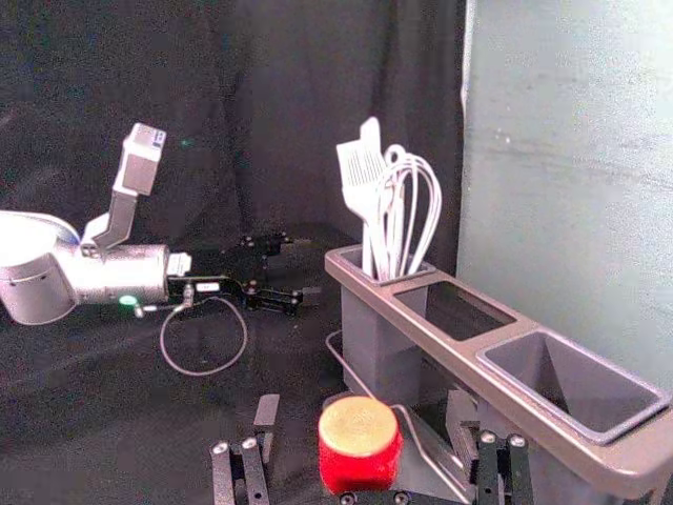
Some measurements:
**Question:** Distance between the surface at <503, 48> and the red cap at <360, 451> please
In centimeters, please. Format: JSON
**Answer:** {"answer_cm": 85.8}

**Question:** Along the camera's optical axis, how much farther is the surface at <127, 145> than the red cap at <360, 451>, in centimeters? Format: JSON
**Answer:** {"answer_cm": 18.0}

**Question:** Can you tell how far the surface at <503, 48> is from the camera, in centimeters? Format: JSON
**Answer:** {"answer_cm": 78.4}

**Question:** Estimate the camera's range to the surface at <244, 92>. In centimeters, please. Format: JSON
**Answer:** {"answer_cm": 76.9}

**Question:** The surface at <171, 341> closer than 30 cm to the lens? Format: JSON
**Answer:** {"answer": false}

